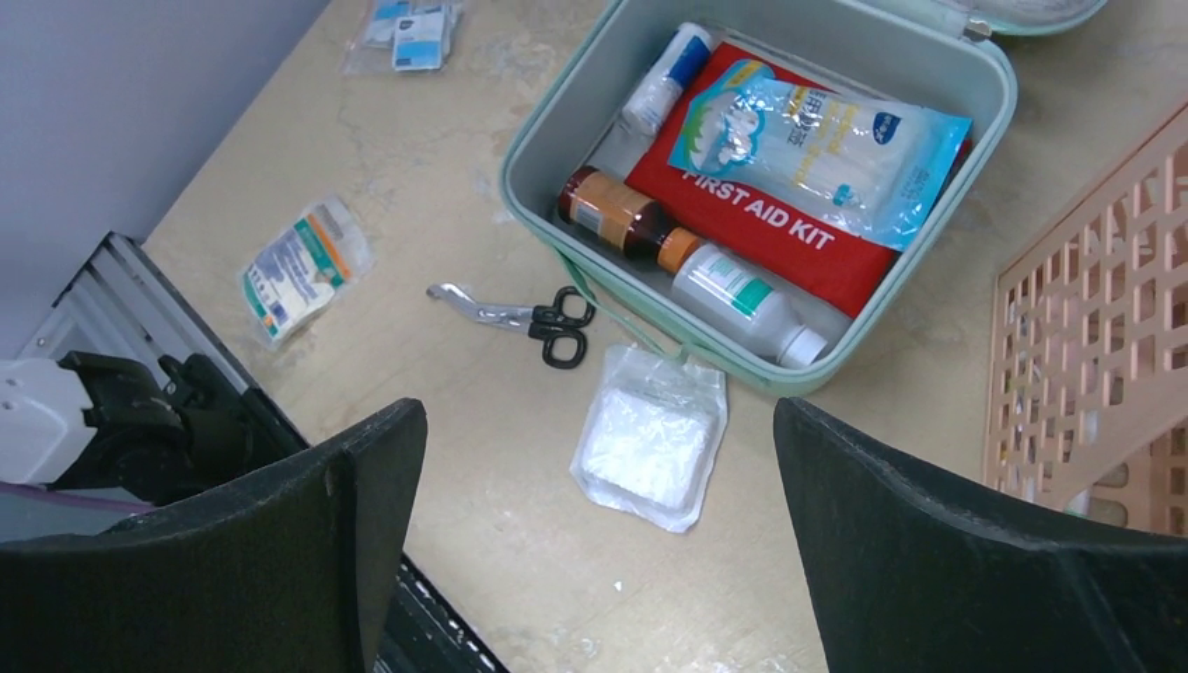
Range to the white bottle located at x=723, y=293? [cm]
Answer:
37.7 centimeters or so.
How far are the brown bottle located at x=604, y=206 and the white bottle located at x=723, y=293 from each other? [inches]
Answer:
4.0 inches
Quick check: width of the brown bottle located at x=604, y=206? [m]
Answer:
It's about 0.039 meters across.
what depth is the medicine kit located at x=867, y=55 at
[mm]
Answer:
390 millimeters.
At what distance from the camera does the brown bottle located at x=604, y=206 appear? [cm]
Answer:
It's roughly 41.2 centimeters from the lens.
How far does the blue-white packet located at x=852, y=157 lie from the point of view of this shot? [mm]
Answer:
It's 386 millimeters away.
